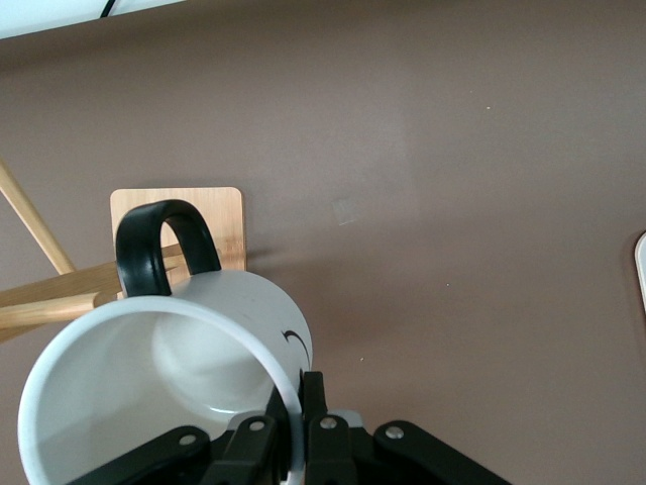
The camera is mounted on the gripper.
Query: Which is closest to the camera between the handle at 139,250 and pixel 413,98?
Result: the handle at 139,250
Query: the depth at pixel 307,43?
Result: about 18 inches
Query: pixel 163,391 vs pixel 389,47, which is further away
Result: pixel 389,47
Query: Pixel 588,457 to pixel 503,239, how far?
Result: about 12 inches
